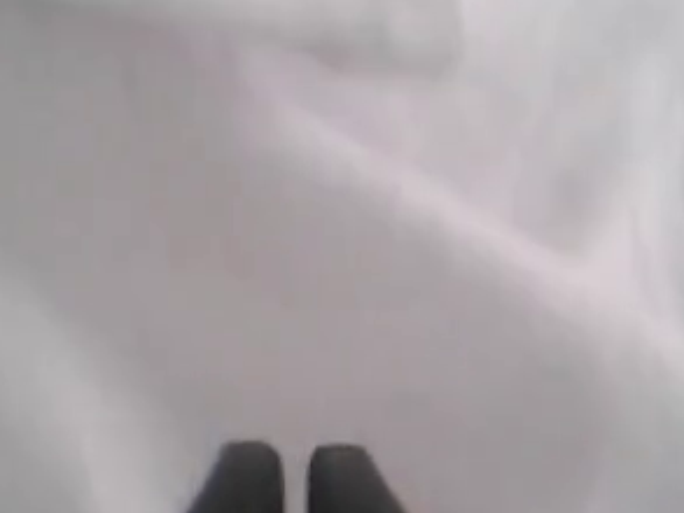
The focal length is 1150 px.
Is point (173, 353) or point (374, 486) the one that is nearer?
point (374, 486)

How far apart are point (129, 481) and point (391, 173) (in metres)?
0.065

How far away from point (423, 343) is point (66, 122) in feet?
0.222

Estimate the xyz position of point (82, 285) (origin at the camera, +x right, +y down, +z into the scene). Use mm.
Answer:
(-38, 4, 168)

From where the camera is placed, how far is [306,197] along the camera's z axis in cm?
18.4

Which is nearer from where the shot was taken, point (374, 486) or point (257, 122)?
point (374, 486)

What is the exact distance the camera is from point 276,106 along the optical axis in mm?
183

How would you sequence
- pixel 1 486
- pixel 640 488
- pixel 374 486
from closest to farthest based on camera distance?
pixel 374 486 → pixel 1 486 → pixel 640 488

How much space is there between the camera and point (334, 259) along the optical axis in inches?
7.29

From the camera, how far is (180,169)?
0.176 metres

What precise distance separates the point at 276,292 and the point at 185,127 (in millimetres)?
29

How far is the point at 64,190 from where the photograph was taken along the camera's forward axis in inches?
6.63

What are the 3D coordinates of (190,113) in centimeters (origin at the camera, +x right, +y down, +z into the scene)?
(-2.3, -2.2, 17.7)

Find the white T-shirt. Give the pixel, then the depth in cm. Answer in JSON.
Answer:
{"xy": [552, 206], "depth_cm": 20.2}

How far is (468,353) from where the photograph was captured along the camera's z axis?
19.4 centimetres

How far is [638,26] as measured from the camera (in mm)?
212

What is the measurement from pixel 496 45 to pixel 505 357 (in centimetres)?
5.4

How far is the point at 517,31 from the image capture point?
202 mm
